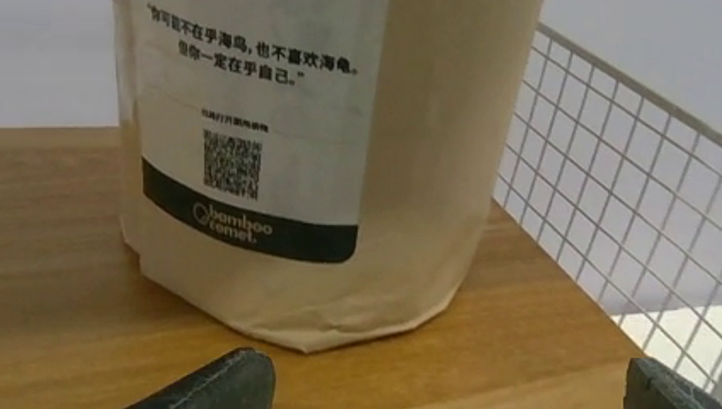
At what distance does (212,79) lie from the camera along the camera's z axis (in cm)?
17.0

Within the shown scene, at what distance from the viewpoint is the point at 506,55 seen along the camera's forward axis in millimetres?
183

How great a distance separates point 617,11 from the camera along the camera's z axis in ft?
1.677

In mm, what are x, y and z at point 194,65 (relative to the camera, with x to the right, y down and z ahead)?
(-35, -29, 171)

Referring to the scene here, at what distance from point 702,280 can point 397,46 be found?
64.4 centimetres

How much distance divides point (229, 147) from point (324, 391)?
6.3 centimetres

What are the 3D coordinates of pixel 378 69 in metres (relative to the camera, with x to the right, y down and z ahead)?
(0.005, -0.029, 0.163)

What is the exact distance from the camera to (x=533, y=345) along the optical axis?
211mm

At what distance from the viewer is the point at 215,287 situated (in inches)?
7.73

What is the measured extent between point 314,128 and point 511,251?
11.1 centimetres

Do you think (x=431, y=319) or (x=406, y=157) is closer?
(x=406, y=157)

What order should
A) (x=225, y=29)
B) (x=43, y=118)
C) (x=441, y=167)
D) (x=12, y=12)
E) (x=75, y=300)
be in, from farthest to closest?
(x=43, y=118)
(x=12, y=12)
(x=75, y=300)
(x=441, y=167)
(x=225, y=29)

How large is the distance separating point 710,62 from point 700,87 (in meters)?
0.021

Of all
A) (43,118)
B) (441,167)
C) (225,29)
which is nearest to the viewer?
(225,29)

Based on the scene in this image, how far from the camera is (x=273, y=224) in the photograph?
180mm

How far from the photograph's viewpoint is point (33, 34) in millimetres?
428

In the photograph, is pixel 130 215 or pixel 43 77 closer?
pixel 130 215

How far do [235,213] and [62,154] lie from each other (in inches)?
4.60

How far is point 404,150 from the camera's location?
175mm

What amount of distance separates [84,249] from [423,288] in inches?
3.88

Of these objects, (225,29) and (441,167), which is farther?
(441,167)

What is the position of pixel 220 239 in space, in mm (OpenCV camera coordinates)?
(-34, 9, 188)

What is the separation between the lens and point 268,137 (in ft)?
0.560
